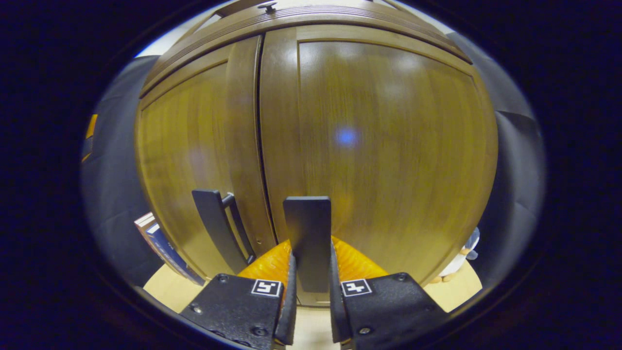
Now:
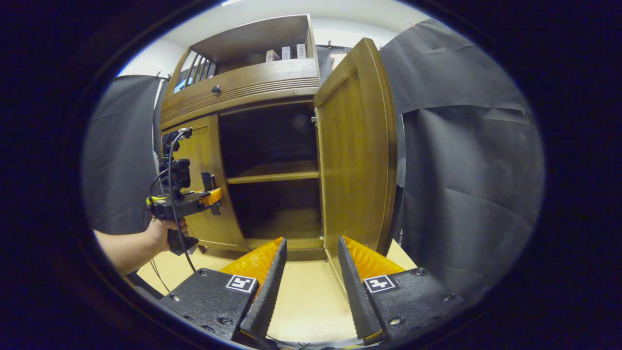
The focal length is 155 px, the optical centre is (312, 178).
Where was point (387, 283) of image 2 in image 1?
on the gripper
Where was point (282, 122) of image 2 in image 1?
hidden
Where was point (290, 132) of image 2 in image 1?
hidden
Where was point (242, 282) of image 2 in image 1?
on the gripper
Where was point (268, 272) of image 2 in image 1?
on the gripper
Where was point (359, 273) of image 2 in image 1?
on the gripper
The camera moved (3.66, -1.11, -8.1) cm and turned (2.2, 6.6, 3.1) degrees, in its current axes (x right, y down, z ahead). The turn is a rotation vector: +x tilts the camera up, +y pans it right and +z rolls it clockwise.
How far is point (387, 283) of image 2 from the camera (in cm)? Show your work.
Same point in image 1: it moves with the camera, so can't triangulate
Depth ≈ 5.9 cm
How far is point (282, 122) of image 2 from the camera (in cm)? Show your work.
Same point in image 1: hidden, so can't triangulate
Depth ≈ 62.9 cm
